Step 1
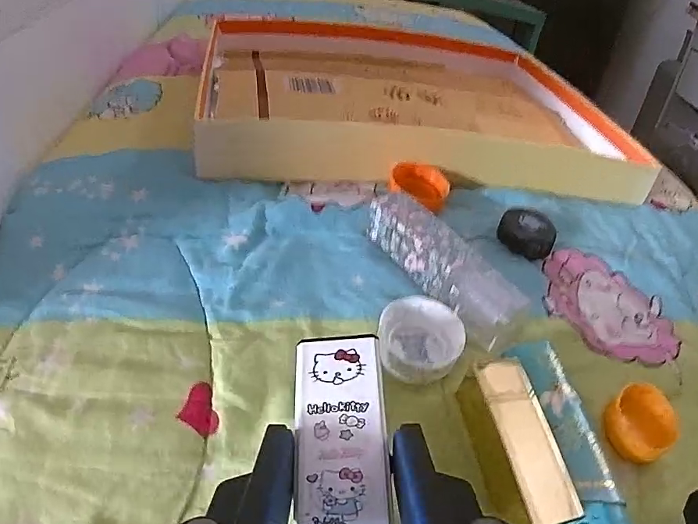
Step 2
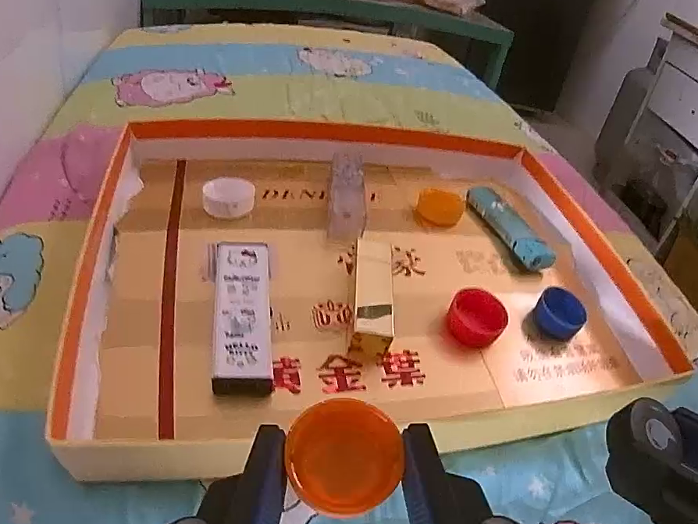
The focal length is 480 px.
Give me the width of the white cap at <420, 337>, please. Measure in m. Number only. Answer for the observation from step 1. 0.031
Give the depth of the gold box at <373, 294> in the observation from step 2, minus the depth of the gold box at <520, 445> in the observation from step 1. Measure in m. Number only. 0.086
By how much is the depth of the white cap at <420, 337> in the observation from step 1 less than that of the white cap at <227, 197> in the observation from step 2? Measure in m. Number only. 0.089
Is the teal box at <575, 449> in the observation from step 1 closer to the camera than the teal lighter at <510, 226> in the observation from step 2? Yep
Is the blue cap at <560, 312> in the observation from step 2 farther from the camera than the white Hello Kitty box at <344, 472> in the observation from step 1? Yep
